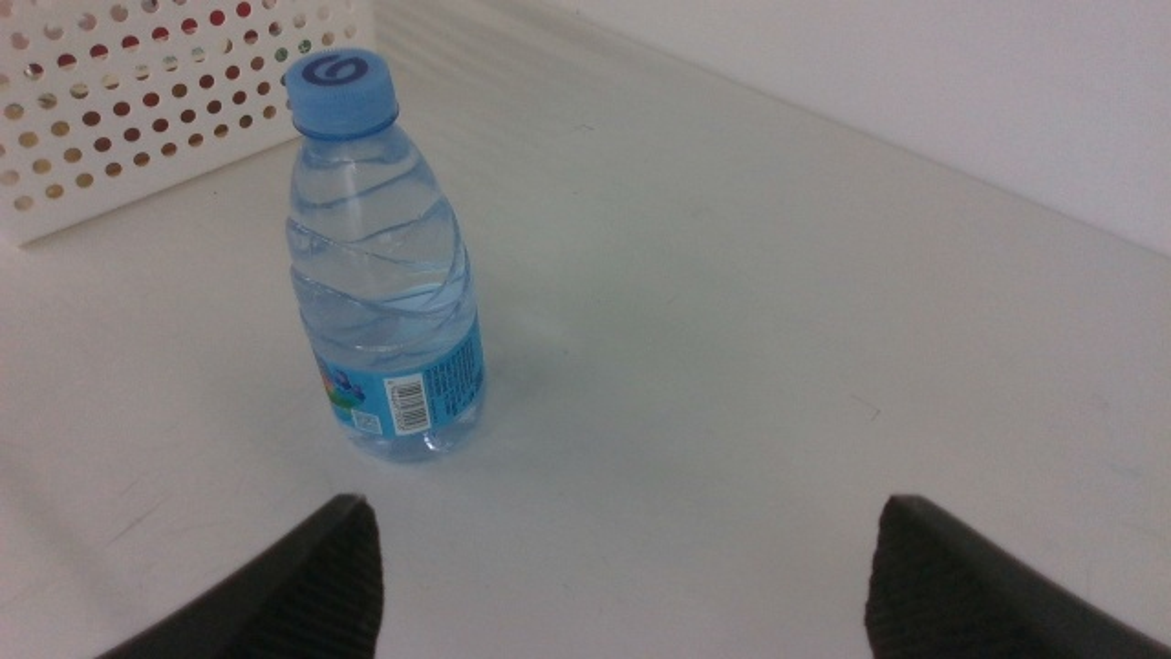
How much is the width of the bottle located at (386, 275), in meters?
approx. 0.060 m
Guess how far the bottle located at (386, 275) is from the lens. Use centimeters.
approx. 28.2 cm
